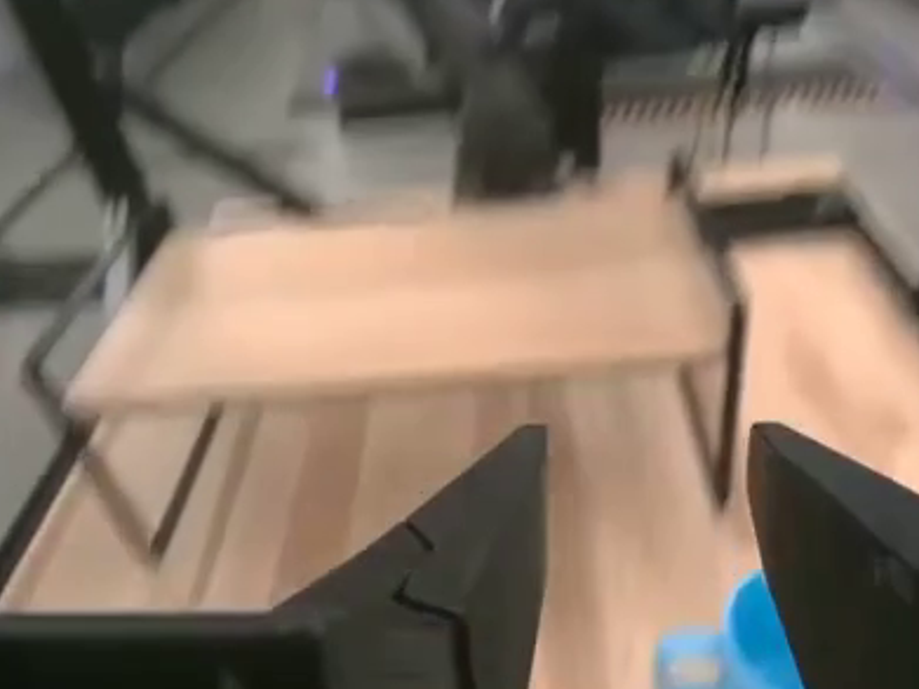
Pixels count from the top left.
Give the depth of the blue mug at x=727, y=671 relative to the camera. [cm] Answer: ~37.1 cm
Left or right of the claw is the blue mug at x=727, y=671? Answer: right
vertical offset, wrist-cam image, gripper line to the blue mug at x=727, y=671
[cm] Answer: 23.6 cm down
